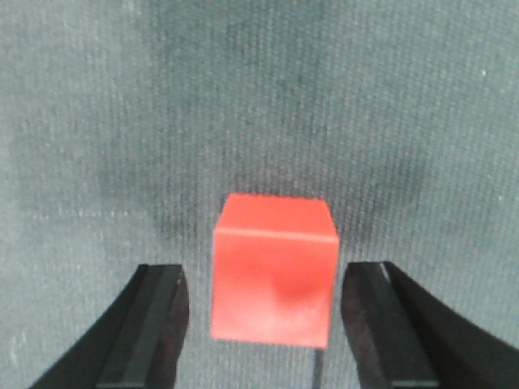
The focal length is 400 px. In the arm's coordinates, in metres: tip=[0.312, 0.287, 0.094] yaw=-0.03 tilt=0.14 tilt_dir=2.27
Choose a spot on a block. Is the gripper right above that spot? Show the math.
Block: at (275, 279)
Spot straight below the gripper: (260, 278)
Offset right in the image ≈ 0.005 m
Offset up in the image ≈ 0.007 m
Image right, in the arm's axes = (cos(yaw), sin(yaw)) = (cos(-0.03), sin(-0.03)) = (1.000, -0.030)
Image up, in the arm's axes = (-sin(yaw), cos(yaw)) = (0.030, 1.000)
Move = offset right × image right + offset up × image up = 0.005 × (1.000, -0.030) + 0.007 × (0.030, 1.000) = (0.005, 0.007) m
Target = tip + move = (0.312, 0.287) + (0.005, 0.007) = (0.317, 0.294) m
Length of the move = √(0.005² + 0.007²) = 0.009 m
Lined up (within 0.02 m)? 0.009 < 0.02, so yes
